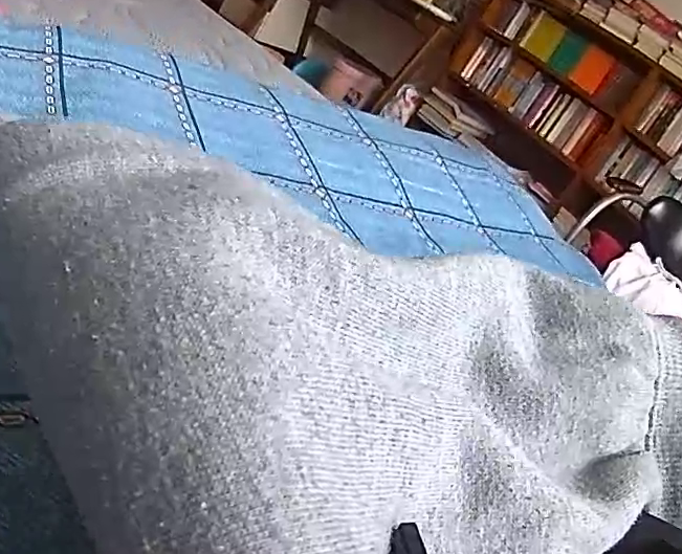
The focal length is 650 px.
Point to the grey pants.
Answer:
[311, 367]

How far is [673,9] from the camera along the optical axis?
216.3 cm

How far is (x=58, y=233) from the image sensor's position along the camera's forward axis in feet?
0.35

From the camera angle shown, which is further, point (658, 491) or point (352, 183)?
point (352, 183)

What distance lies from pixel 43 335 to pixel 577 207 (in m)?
2.44

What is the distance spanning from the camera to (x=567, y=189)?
2356mm

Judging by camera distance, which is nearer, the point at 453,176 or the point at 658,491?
the point at 658,491

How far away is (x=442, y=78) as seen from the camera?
276.8 centimetres

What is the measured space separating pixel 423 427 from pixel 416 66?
9.033ft

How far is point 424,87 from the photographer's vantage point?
2.79 meters

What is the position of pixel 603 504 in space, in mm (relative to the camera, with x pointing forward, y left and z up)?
(152, -70, -57)

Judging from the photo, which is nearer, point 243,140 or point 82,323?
point 82,323

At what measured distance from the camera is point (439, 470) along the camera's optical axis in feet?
0.40

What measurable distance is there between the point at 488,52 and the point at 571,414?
9.104ft

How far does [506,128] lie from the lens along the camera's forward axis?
2661mm

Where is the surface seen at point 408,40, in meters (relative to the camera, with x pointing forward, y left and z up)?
(3.070, -0.341, 1.191)

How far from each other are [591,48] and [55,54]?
234.9cm

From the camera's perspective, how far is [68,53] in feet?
1.74
